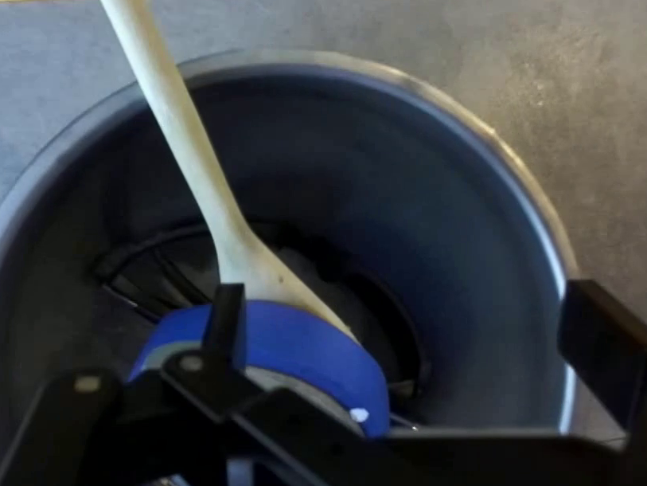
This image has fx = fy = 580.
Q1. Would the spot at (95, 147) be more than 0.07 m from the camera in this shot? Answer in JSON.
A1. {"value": true}

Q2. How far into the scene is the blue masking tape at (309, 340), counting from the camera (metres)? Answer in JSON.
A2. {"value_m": 0.180}

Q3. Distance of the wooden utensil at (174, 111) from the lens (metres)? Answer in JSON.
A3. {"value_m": 0.163}

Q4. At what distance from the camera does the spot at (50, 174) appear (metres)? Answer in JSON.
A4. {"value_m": 0.165}

